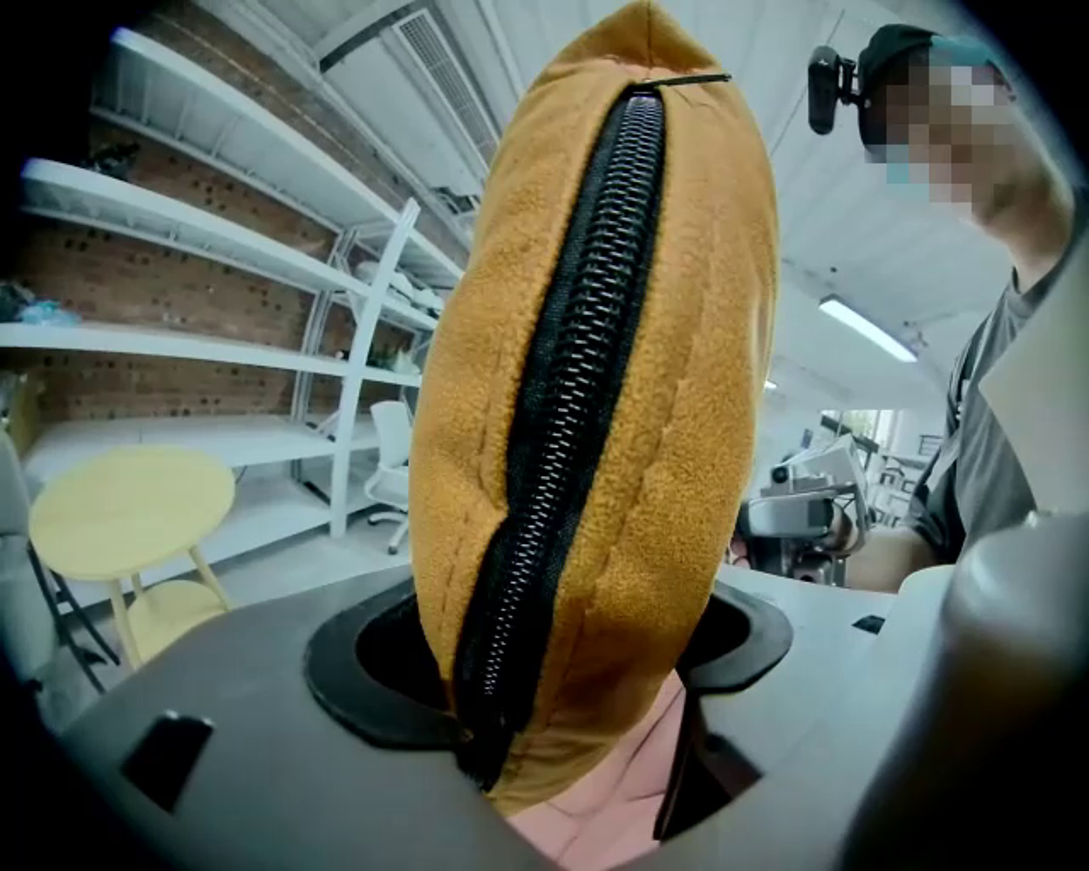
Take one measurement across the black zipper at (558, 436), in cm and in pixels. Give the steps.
True size ~ 2.5 cm
Edge pixels: (512, 423), (602, 448)
Size in the image = sqrt((602 - 512)**2 + (448 - 423)**2) = 93 px
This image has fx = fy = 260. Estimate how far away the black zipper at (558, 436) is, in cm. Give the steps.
Distance from the camera = focal length * true size / size in the image = 260 * 2.5 / 93 = 7.0 cm
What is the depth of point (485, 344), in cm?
6.8
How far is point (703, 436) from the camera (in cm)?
6.6
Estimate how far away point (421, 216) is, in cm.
166.4
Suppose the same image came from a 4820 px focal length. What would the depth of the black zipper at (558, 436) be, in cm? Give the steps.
Distance from the camera = focal length * true size / size in the image = 4820 * 2.5 / 93 = 129.6 cm
